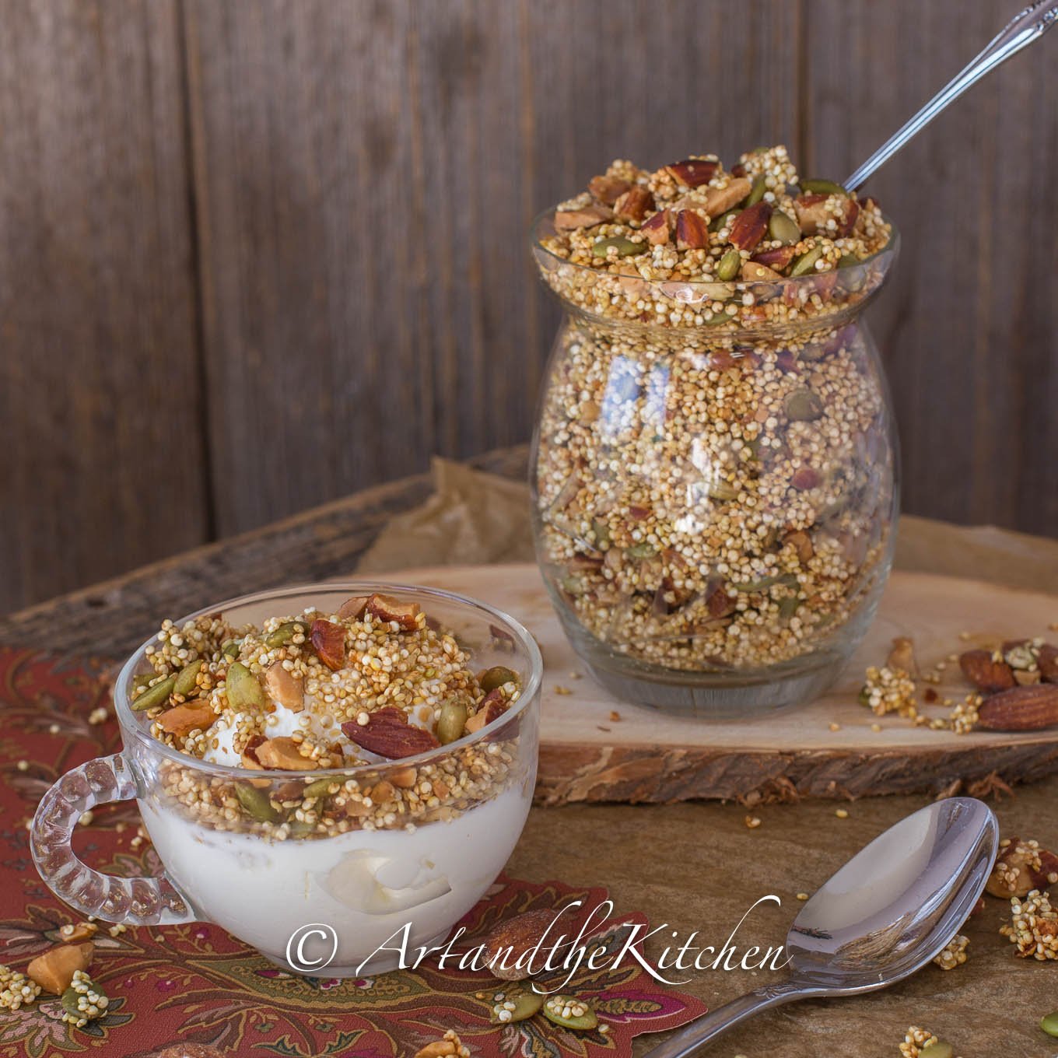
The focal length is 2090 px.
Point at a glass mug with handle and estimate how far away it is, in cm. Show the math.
Position in the image: (276, 814)
Endpoints: (43, 878), (534, 764)
Span in pixels = √((534 − 43)² + (878 − 764)²) = 504 px
Actual span ≈ 10.4 cm
Depth = focal length × actual span ÷ span in pixels = 2090 × 10.4 ÷ 504 = 43.1 cm
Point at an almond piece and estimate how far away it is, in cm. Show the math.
Position in the image: (390, 734)
Endpoints: (341, 726), (440, 744)
Span in pixels = √((440 − 341)² + (744 − 726)²) = 101 px
Actual span ≈ 2.1 cm
Depth = focal length × actual span ÷ span in pixels = 2090 × 2.1 ÷ 101 = 43.5 cm
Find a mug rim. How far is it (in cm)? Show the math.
Position in the image: (344, 770)
Endpoints: (115, 710), (541, 656)
Span in pixels = √((541 − 115)² + (710 − 656)²) = 429 px
Actual span ≈ 9.1 cm
Depth = focal length × actual span ÷ span in pixels = 2090 × 9.1 ÷ 429 = 44.3 cm
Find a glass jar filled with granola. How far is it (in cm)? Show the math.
Position in the image: (713, 429)
Endpoints: (713, 159), (717, 713)
Span in pixels = √((717 − 713)² + (713 − 159)²) = 554 px
Actual span ≈ 13.4 cm
Depth = focal length × actual span ÷ span in pixels = 2090 × 13.4 ÷ 554 = 50.6 cm
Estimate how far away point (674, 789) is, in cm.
52.7
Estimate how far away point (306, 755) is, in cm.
42.6
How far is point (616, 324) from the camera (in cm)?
49.8
